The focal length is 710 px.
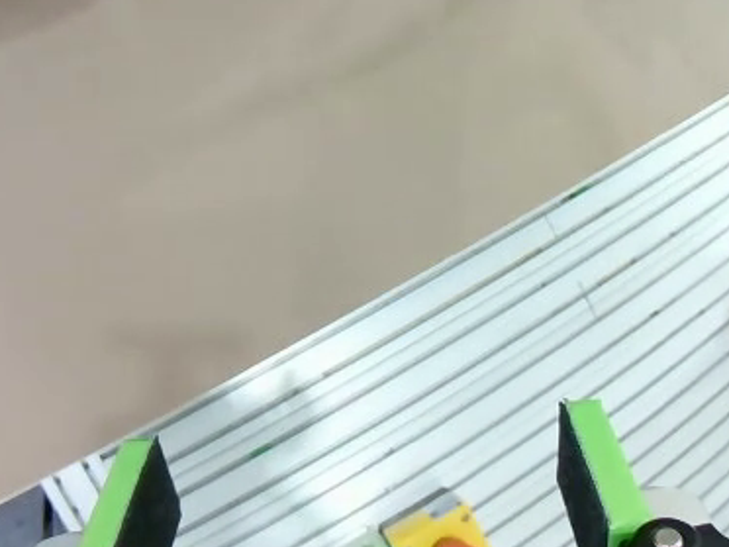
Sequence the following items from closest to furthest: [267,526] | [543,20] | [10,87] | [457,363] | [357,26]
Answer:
[10,87]
[357,26]
[543,20]
[267,526]
[457,363]

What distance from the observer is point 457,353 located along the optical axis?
65.2 centimetres

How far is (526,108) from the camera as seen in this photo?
0.531 m

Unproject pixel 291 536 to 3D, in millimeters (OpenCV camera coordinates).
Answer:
(-65, 236, 607)

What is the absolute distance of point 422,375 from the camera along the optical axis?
643 mm

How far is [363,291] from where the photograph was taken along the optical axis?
0.493 m

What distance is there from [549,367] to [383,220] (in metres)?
0.272

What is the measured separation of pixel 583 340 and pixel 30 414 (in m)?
0.504

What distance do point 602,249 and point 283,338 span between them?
37.0 cm

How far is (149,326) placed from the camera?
45.9 centimetres

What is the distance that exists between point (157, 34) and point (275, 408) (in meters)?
0.328

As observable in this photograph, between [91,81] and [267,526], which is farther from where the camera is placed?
[267,526]

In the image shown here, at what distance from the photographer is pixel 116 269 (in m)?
0.456

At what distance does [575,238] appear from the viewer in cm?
68.5

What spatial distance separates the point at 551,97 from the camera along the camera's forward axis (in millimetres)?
537

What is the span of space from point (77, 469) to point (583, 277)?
0.507 m

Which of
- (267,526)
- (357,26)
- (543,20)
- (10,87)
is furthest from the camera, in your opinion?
(267,526)

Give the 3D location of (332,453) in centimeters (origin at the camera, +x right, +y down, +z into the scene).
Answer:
(-2.8, 16.1, 62.1)

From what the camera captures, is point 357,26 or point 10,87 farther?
point 357,26

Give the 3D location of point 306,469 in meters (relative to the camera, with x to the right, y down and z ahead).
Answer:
(-0.051, 0.174, 0.615)

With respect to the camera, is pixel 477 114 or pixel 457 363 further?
pixel 457 363

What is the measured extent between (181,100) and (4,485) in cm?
29.3

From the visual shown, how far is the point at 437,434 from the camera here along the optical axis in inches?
25.35
